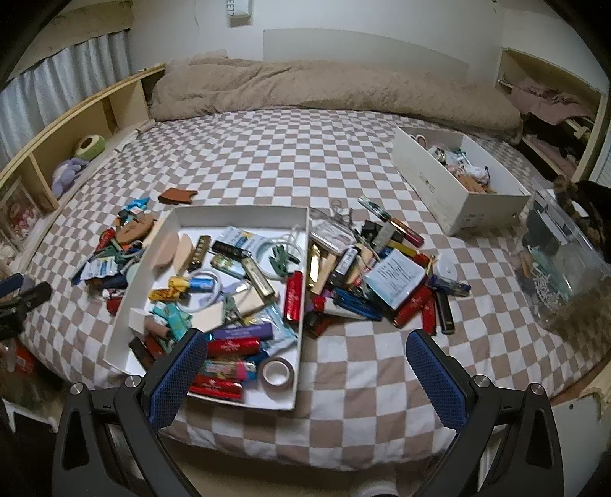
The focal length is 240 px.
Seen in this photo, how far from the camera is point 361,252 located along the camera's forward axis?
1.066 ft

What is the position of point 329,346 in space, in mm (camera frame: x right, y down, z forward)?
(29, 102, 269)

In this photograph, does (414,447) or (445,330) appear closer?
(414,447)

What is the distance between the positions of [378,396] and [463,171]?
51.4 centimetres

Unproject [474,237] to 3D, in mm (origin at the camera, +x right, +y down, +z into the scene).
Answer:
(329, -48, 366)

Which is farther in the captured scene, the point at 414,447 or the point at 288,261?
the point at 288,261

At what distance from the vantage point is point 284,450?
19.7 centimetres

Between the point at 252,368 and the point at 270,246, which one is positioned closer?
the point at 252,368

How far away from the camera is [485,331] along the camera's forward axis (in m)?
0.26

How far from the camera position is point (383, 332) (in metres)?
0.28

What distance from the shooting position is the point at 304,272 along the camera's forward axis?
300 mm

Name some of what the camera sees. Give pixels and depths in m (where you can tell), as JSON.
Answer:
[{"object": "taller white box", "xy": [458, 195]}, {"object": "clear plastic bin", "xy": [561, 260]}, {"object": "folded printed leaflet", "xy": [395, 275], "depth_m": 0.300}]

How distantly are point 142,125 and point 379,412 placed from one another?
4.349 feet

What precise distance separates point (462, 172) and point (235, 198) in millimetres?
512

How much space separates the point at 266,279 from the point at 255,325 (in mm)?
66

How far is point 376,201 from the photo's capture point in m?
0.42

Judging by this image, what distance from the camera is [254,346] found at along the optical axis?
0.789ft

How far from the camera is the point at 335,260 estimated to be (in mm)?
322
